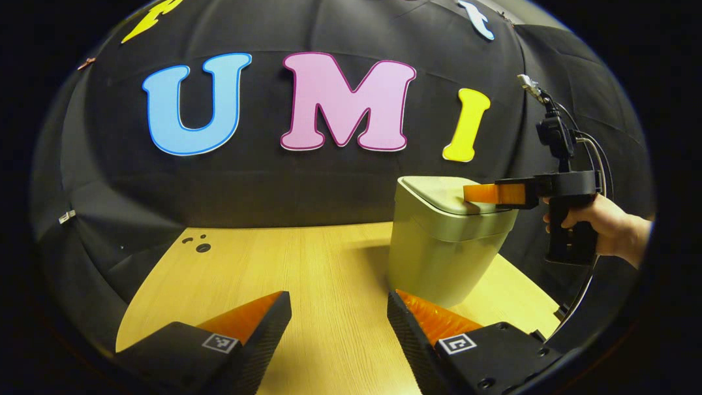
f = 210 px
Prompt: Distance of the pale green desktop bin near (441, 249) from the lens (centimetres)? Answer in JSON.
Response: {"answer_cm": 29.4}

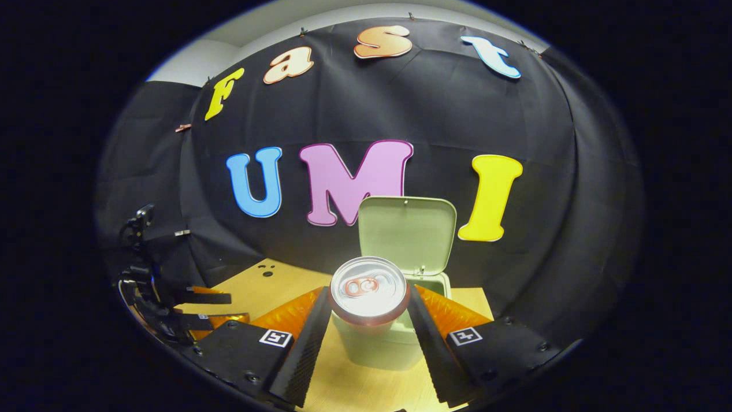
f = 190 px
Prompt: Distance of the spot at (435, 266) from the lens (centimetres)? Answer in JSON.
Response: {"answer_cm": 35.3}

